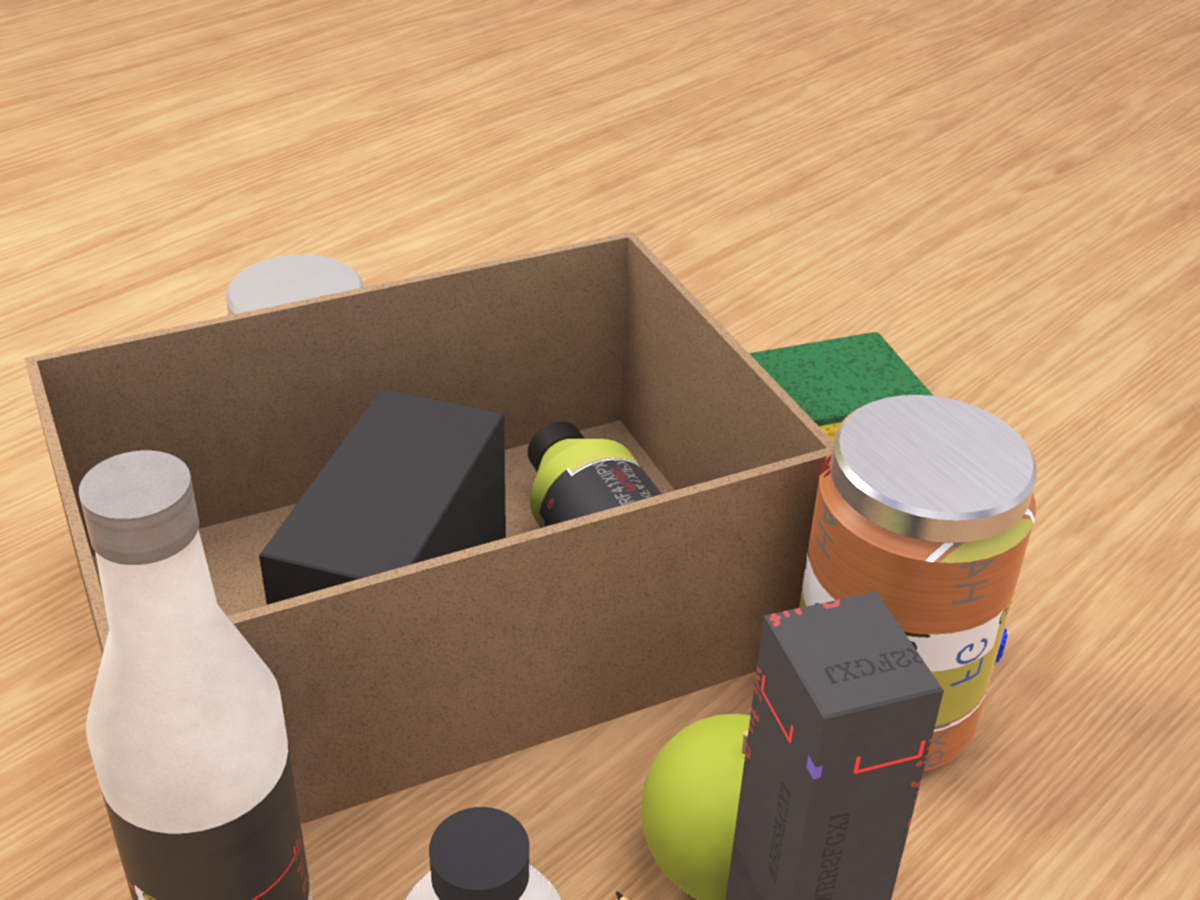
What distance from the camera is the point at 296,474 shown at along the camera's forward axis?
29.14 inches

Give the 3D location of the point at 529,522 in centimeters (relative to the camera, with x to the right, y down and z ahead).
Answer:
(-3.6, 3.7, 74.4)

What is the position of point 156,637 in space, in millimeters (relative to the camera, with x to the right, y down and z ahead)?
(-128, 54, 420)

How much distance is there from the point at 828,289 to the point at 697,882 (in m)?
0.49

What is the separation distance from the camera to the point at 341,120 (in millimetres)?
1114

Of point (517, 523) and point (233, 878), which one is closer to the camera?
point (233, 878)

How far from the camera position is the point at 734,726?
55.7 centimetres

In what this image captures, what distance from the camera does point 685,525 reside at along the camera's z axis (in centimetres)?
59.1

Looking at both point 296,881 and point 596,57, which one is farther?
point 596,57

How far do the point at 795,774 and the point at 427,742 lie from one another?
212mm

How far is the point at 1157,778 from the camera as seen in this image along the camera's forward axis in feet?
2.06

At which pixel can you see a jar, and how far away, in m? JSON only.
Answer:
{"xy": [928, 538], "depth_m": 0.542}

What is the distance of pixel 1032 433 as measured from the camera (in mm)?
822

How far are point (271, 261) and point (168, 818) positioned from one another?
37.8cm

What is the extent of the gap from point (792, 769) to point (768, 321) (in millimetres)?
504

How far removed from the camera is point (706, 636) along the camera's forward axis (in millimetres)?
640

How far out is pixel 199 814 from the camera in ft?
1.47

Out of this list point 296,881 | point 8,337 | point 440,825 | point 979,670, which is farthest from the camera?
point 8,337
